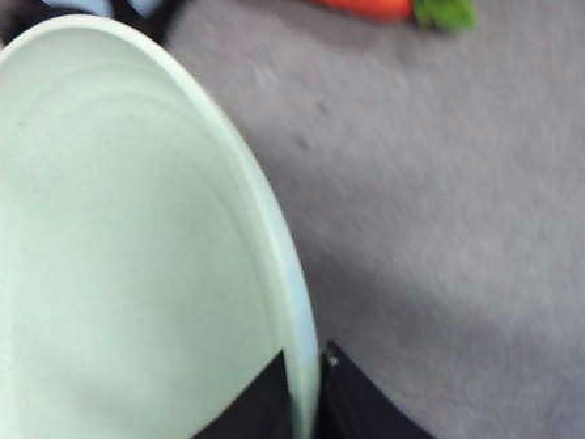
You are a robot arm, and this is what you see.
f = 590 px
Input: How far does the camera sit from the point at (x=549, y=387)? A rough figure will do.
Output: 27 cm
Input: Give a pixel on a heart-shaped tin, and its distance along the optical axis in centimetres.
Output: not in the image
Input: Point to the green plate, then give the depth in centimetres.
Output: (x=105, y=281), 19 cm
